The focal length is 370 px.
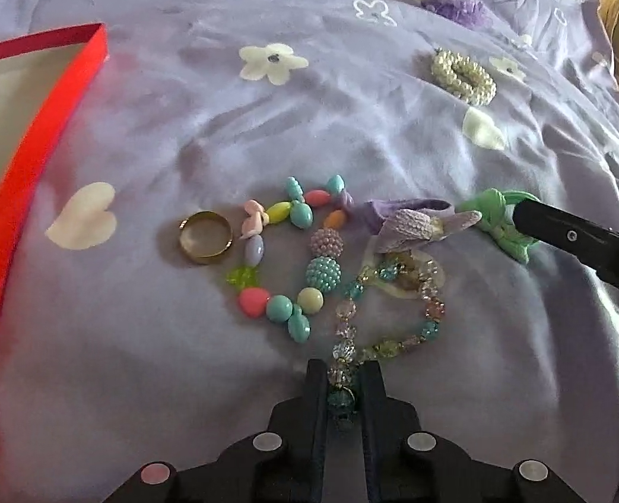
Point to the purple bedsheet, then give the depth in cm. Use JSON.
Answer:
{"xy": [169, 126], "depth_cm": 17.4}

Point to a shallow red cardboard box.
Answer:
(27, 156)

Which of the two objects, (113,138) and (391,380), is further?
(113,138)

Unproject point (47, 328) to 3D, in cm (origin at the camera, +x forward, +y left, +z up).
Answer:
(11.0, 10.0, -2.6)

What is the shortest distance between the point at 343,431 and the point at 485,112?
0.240m

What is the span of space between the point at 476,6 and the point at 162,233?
0.401 meters

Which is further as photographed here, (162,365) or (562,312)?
(562,312)

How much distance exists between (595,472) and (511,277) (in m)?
0.104

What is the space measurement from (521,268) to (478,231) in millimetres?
29

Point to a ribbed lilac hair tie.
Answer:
(412, 224)

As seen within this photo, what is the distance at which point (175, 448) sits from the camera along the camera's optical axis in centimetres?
10.1

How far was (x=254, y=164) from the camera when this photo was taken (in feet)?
0.553

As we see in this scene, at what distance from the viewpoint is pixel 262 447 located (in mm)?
73

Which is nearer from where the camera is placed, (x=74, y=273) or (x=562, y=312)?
(x=74, y=273)

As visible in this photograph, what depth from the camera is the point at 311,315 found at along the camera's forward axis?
13.2cm

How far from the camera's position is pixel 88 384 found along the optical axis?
10.4cm

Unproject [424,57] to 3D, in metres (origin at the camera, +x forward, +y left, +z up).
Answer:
(0.253, -0.087, 0.156)

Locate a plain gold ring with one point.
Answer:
(206, 236)

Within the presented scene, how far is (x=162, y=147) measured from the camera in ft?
0.545

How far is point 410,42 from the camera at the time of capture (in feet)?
0.858

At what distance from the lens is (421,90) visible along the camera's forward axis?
0.738ft
